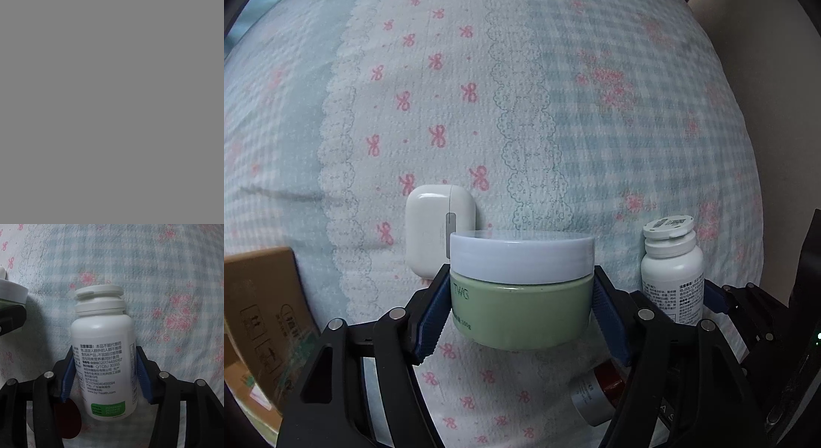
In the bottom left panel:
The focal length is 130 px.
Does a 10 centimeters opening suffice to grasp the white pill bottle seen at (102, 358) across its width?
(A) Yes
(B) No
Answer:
A
